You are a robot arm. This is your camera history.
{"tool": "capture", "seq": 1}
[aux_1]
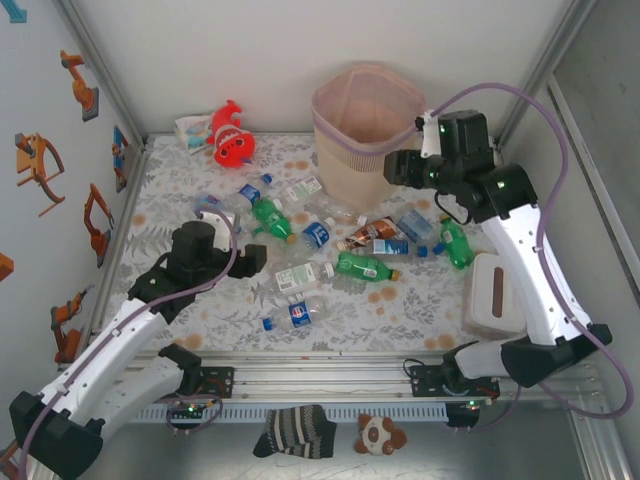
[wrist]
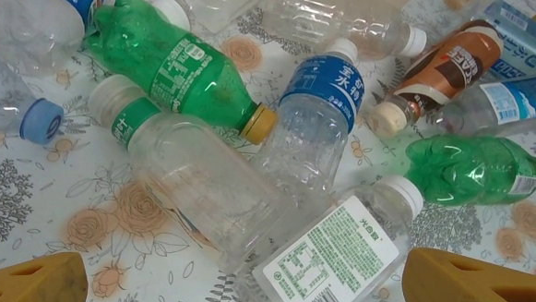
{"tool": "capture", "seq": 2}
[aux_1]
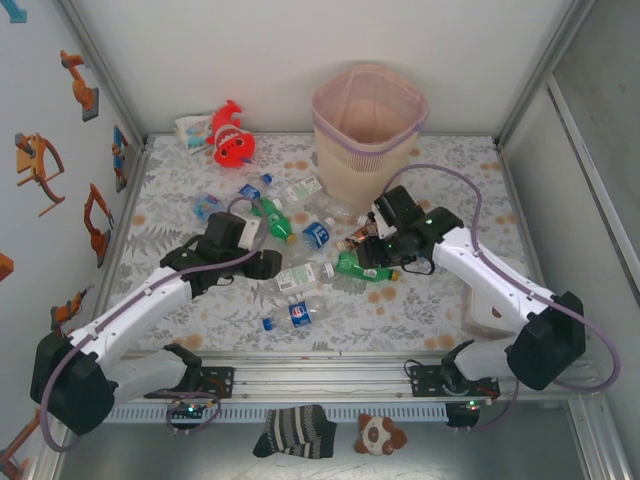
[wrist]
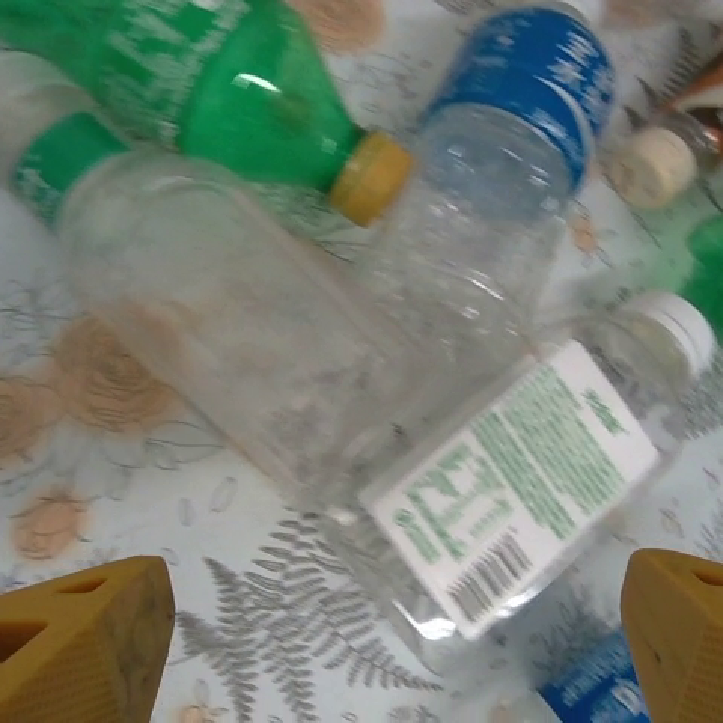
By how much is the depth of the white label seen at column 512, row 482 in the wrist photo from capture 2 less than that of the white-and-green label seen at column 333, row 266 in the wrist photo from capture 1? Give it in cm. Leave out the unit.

5.4

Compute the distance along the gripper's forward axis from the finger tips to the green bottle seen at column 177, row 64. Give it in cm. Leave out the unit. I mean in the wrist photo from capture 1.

19.0

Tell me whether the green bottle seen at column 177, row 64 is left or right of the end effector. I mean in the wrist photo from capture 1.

left

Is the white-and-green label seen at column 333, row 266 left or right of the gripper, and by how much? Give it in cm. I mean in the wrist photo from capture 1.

6.3 right

